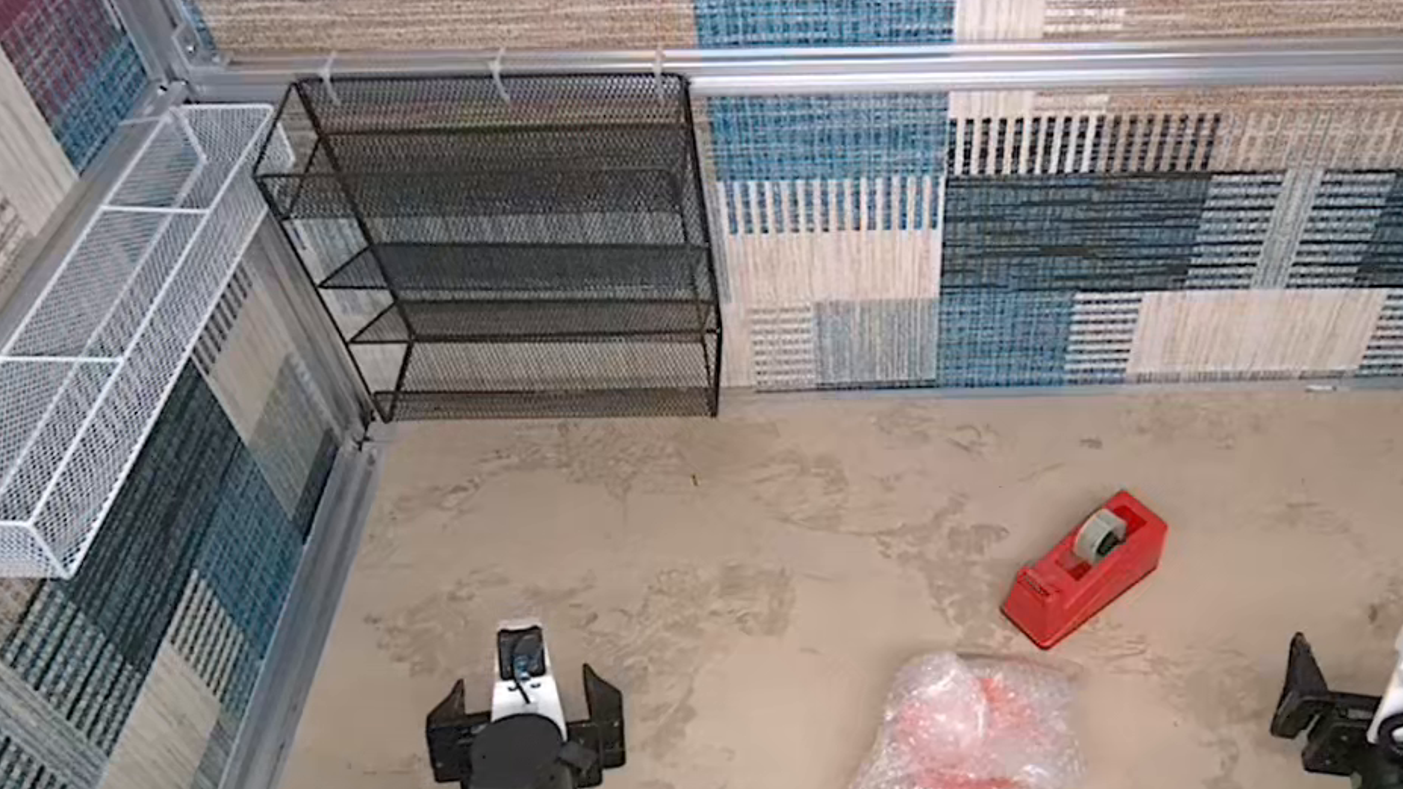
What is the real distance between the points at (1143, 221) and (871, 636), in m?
0.481
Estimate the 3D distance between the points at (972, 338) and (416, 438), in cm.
59.8
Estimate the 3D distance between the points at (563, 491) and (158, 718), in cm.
40.3
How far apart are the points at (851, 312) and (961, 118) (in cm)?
24.0
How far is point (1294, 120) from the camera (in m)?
1.031
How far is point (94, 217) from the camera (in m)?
0.819
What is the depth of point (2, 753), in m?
0.760
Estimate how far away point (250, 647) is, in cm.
107.3
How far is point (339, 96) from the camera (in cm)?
94.4
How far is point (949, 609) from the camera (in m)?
1.057
